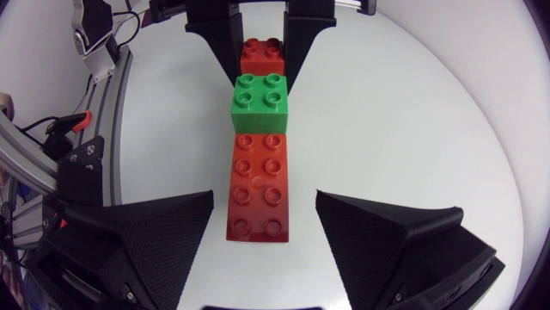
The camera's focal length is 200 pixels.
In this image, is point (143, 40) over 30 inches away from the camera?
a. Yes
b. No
b
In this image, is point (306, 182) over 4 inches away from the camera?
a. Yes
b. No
a
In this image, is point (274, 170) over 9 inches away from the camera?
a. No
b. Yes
a
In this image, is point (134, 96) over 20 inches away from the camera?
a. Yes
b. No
b
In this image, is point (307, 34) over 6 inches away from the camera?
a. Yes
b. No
b
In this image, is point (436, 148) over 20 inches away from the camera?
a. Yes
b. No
b
